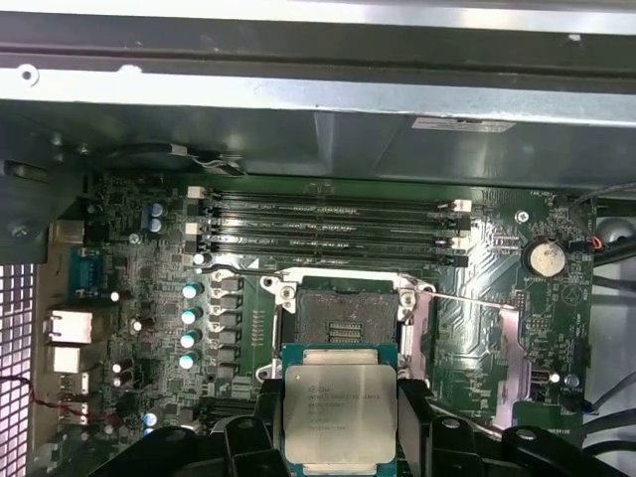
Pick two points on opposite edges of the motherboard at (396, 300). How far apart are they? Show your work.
Physical size ≈ 28.4 cm
Edge pixels: (108, 312), (590, 292)
Apparent size = √((590 − 108)² + (312 − 292)²) = 482 px
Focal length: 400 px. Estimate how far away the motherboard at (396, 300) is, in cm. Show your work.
Depth = focal length × physical size ÷ apparent size = 400 × 28.4 ÷ 482 = 23.6 cm
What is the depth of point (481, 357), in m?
0.23
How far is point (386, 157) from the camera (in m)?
0.17
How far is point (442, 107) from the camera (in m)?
0.08
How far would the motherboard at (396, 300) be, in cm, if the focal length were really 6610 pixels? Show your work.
Depth = focal length × physical size ÷ apparent size = 6610 × 28.4 ÷ 482 = 389.5 cm
